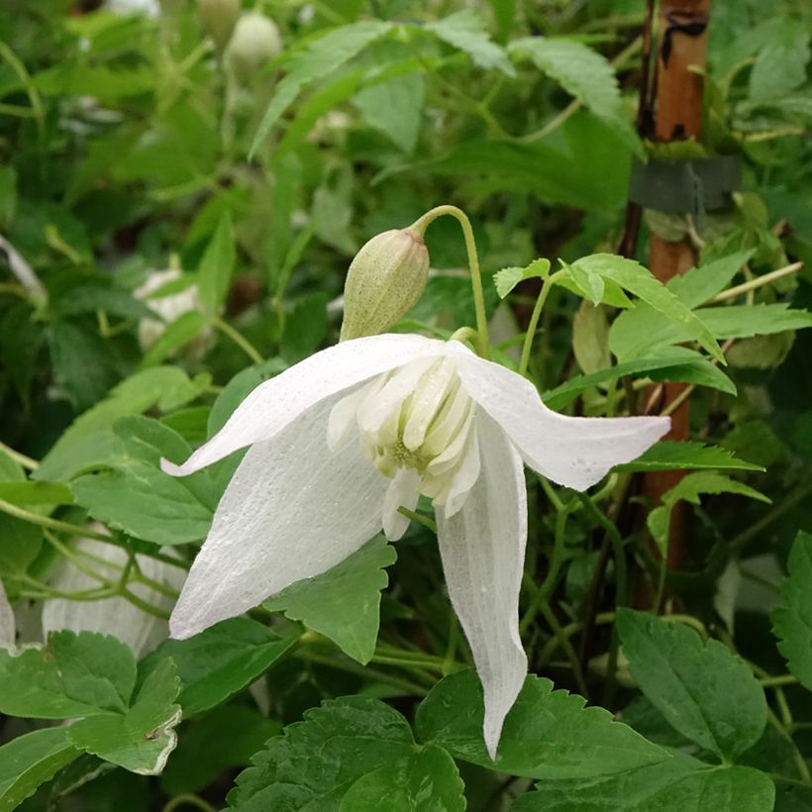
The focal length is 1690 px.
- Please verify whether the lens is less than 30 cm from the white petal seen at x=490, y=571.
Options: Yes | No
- Yes
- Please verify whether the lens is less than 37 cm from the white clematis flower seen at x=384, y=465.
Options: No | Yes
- Yes
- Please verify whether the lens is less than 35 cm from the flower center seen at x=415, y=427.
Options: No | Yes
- Yes
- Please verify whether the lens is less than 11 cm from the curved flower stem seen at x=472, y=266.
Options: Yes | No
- No
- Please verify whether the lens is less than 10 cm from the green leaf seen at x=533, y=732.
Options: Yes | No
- No
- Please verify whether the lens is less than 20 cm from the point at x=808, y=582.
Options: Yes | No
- No
